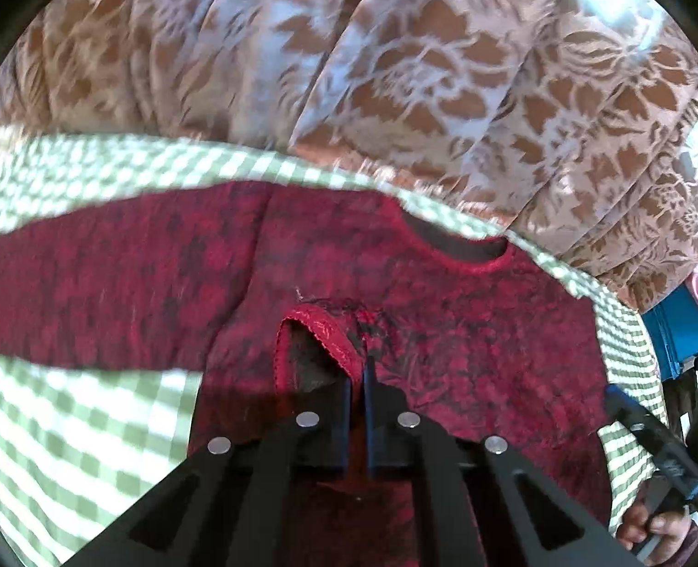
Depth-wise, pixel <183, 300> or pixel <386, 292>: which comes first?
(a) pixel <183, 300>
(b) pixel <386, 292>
a
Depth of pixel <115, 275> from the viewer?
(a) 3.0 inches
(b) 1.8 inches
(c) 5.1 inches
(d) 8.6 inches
c
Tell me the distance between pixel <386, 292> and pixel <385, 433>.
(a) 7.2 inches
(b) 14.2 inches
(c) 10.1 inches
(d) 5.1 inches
d
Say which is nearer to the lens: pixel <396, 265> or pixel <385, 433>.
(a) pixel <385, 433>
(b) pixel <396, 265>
a
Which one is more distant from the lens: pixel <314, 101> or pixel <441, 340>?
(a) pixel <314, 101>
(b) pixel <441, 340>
a
